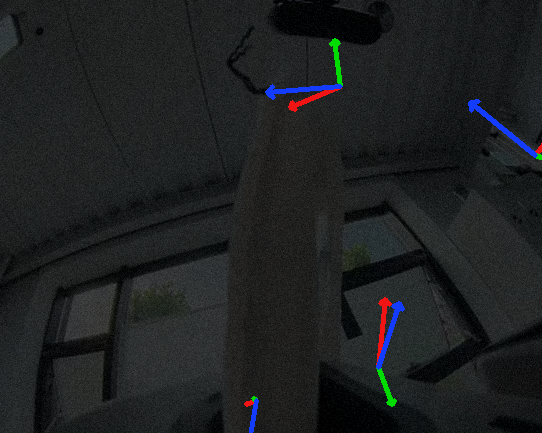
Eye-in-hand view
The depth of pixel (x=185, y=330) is 1.34 m.
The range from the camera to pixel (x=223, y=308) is 1.44 m.
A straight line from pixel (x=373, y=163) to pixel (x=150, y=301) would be 2.34 m long.
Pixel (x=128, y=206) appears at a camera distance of 1.76 m.
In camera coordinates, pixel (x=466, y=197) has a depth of 1.09 m.
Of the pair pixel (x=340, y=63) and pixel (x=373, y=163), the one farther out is pixel (x=373, y=163).
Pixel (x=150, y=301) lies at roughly 1.56 m from the camera.
